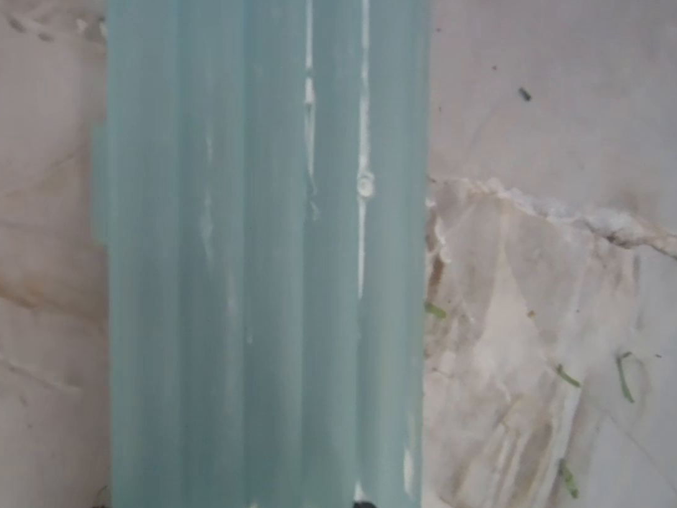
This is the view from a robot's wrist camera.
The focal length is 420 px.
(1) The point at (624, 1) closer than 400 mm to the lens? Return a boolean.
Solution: True
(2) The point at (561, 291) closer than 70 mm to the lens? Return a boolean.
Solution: False
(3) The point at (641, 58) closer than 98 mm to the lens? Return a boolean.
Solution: False
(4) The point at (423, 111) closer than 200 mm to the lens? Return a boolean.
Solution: True
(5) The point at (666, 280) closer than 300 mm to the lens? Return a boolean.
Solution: True
